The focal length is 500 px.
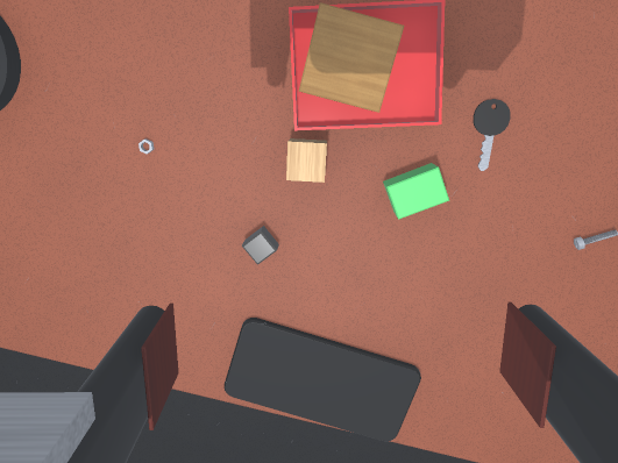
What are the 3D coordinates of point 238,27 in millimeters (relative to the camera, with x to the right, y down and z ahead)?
(-51, -147, 362)

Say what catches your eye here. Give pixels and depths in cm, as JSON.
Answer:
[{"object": "phone", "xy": [321, 379], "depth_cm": 42.3}, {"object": "cube", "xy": [350, 57], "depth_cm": 31.2}, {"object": "nut", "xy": [142, 149], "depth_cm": 38.2}, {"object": "key", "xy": [490, 126], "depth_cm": 37.2}, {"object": "tray", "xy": [407, 78], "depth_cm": 36.5}, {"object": "block", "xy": [306, 159], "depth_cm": 35.7}]

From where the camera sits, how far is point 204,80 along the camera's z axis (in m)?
0.372

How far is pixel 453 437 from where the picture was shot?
444 mm

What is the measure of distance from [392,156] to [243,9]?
151 millimetres

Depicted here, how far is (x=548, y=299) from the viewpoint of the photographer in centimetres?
40.8

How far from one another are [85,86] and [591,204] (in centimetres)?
39.5

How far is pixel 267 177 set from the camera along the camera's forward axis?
0.389 meters

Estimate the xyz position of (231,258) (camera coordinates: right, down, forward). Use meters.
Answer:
(-0.063, 0.022, 0.407)

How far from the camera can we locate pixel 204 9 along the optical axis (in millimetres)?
360

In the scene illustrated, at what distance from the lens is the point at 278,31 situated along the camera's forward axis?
1.189ft

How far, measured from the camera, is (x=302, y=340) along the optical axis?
16.32 inches

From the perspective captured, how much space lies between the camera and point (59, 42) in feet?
1.208

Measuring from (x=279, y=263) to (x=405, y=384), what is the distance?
148mm

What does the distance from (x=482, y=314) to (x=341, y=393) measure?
136 millimetres
